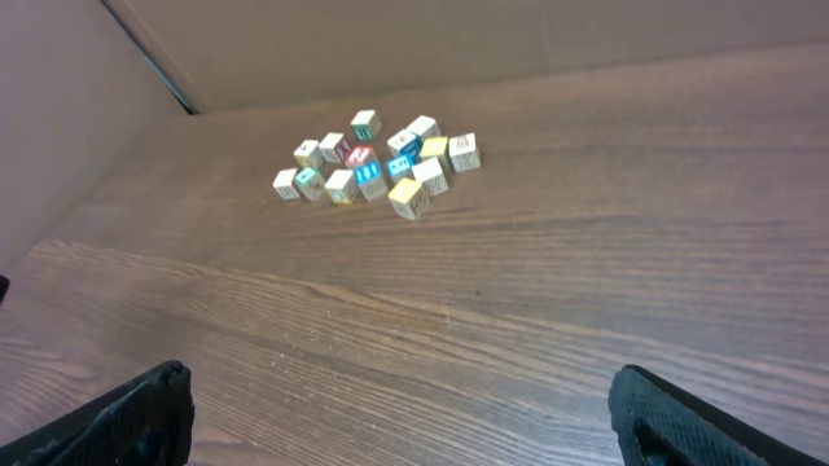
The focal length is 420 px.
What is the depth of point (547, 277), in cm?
36.6
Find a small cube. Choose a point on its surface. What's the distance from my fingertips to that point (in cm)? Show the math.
Where the fingertips would meet: pixel (409, 385), depth ≈ 9.5 cm
Small cube: pixel (407, 196), depth ≈ 45.7 cm
Ahead = object depth - fingertip depth = 45.7 - 9.5 = 36.2 cm
Right of the fingertips ≈ -0.3 cm
Down from the fingertips ≈ -7.3 cm
Distance = √(ahead² + right² + down²) = √(36.2² + (-0.3)² + (-7.3)²) = 36.9 cm
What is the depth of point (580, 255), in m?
0.368
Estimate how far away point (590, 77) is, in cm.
53.7
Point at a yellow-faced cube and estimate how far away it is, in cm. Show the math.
Position in the image: (341, 187)
Edges: (341, 170), (341, 203)
Size in pixels = 203 - 170 = 33 px
True size ≈ 4.2 cm
Depth = focal length × true size / size in pixels = 420 × 4.2 / 33 = 53.5 cm
